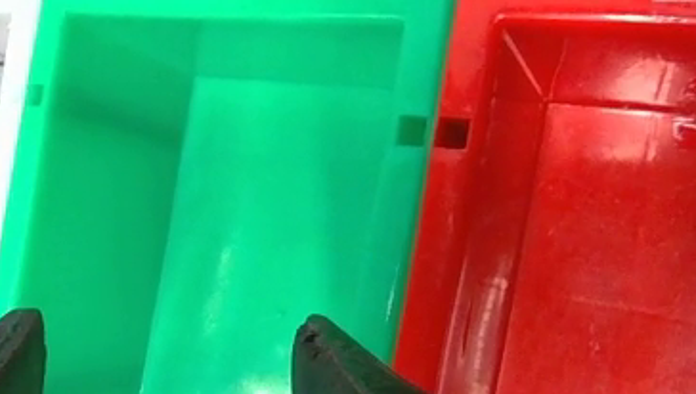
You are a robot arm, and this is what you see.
### Which is the more faraway one, the point at column 595, row 368 or the point at column 184, row 125?
From the camera's viewpoint, the farther of the point at column 595, row 368 and the point at column 184, row 125 is the point at column 184, row 125.

### please estimate depth for the point at column 498, row 245
(Unit: inches) Roughly is fine.
The point at column 498, row 245 lies at roughly 9 inches from the camera.

### The point at column 436, row 104 is how far from the camera (inches)? Roughly is fine.
Seen from the camera, the point at column 436, row 104 lies at a depth of 8 inches.

### What's the depth to the point at column 152, row 324 (inches)? Roughly is fine.
The estimated depth of the point at column 152, row 324 from the camera is 12 inches.

### what is distance of the point at column 69, row 65 to the camera
(Unit: inches) Roughly is fine.
The estimated depth of the point at column 69, row 65 from the camera is 9 inches.

### I want to know how far the point at column 6, row 278 is from the camera. (Unit: inches) Roughly is fine.
The point at column 6, row 278 appears at a camera distance of 9 inches.

### What is the Euclidean distance between the point at column 436, row 104 and the point at column 6, row 278 (inches)? Roughly is fine.
The actual distance between the point at column 436, row 104 and the point at column 6, row 278 is close to 5 inches.

### Please give distance of the point at column 595, row 368 from the point at column 498, row 245. (Unit: inches) Roughly is fine.
The estimated distance from the point at column 498, row 245 to the point at column 595, row 368 is 2 inches.

